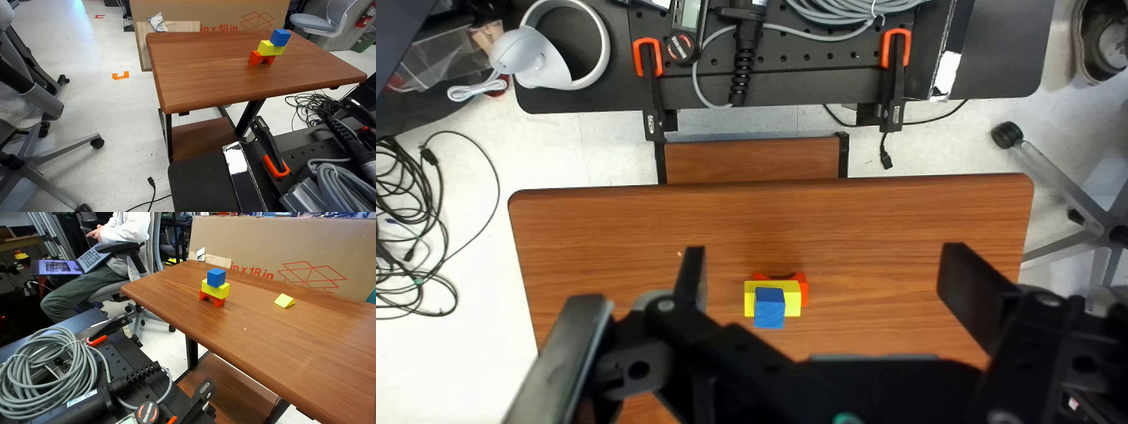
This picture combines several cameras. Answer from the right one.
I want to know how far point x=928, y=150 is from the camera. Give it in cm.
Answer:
about 121.0cm
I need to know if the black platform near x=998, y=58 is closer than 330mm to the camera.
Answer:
no
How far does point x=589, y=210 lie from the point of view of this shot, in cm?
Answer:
about 49.7cm
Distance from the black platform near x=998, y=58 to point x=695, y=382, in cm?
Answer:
about 50.3cm
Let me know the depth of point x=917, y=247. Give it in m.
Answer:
about 0.513m
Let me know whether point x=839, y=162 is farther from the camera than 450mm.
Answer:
yes
